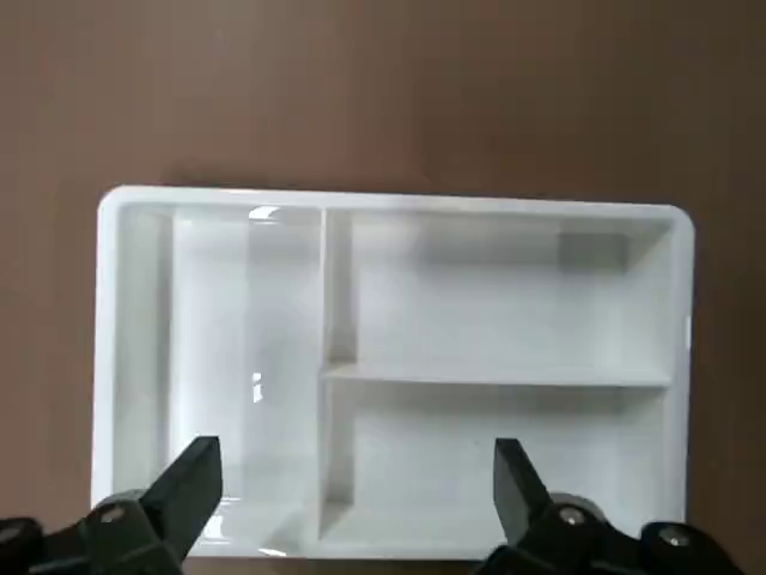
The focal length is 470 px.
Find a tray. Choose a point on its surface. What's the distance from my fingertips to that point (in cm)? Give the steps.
Where the fingertips would meet: pixel (360, 444), depth ≈ 15.6 cm
Tray: pixel (503, 383), depth ≈ 21.0 cm
Forward = object depth - fingertip depth = 21.0 - 15.6 = 5.4 cm
Right of the fingertips ≈ 6.2 cm
Down from the fingertips ≈ -1.0 cm
Total distance = √(forward² + right² + down²) = √(5.4² + 6.2² + (-1.0)²) = 8.3 cm
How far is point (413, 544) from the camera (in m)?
0.187
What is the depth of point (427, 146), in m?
0.216
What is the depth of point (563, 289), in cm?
21.7
